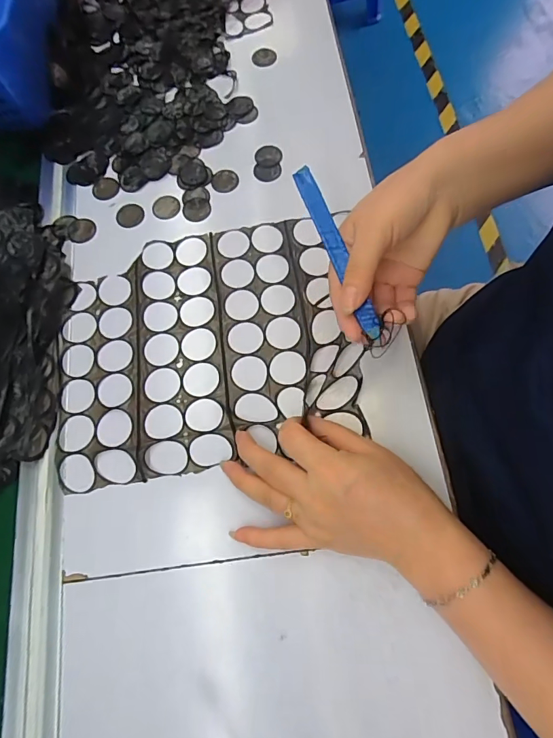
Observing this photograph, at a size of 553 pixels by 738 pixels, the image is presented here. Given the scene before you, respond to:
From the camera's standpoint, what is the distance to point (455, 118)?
135.8 cm

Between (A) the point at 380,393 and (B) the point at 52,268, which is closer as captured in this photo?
(A) the point at 380,393

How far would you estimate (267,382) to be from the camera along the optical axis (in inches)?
14.40

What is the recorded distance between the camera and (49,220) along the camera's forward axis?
0.432 metres

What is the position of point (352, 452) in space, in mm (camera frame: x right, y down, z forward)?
(52, 57, 294)

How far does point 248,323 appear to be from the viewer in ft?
1.260

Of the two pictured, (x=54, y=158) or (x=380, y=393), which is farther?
(x=54, y=158)

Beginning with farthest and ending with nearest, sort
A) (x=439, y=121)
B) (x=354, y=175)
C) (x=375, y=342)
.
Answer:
(x=439, y=121)
(x=354, y=175)
(x=375, y=342)

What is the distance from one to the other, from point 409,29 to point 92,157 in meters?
1.558

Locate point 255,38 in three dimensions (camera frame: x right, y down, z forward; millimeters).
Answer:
(-25, -381, 496)

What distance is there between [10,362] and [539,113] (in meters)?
0.442

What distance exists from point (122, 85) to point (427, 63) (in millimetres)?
1365

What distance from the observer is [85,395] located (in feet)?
1.213

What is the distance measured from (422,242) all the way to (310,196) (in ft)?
0.298

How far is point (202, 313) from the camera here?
1.274ft

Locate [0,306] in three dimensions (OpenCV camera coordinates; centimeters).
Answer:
(-23.5, -5.3, 36.6)

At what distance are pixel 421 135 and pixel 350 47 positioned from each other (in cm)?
44.1

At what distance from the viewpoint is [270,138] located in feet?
1.472

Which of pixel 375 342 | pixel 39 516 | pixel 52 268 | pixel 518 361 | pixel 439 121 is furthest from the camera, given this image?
pixel 439 121

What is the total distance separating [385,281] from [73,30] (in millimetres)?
495

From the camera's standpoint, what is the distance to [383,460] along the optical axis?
0.942ft

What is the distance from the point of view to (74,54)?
0.496 m

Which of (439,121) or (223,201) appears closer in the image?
(223,201)
